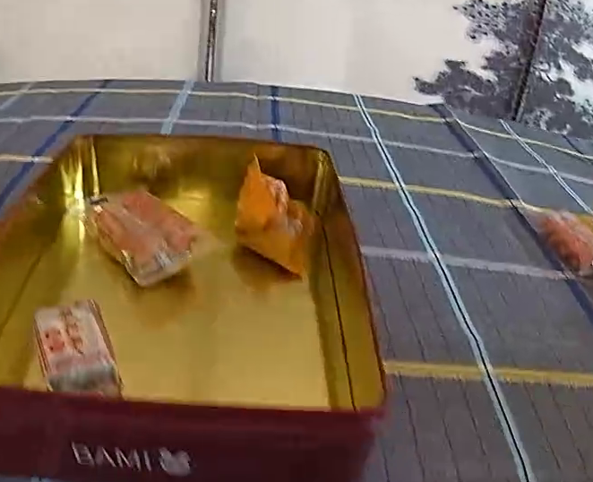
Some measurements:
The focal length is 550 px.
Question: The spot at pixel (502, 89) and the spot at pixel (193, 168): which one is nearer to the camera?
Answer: The closer one is the spot at pixel (193, 168).

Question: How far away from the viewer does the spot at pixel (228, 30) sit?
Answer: About 796 millimetres from the camera.

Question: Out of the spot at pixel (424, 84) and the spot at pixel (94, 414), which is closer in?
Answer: The spot at pixel (94, 414), by the look of it.

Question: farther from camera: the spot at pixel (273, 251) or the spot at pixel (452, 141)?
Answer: The farther one is the spot at pixel (452, 141).

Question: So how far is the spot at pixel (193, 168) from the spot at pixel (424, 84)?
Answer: approx 583 millimetres

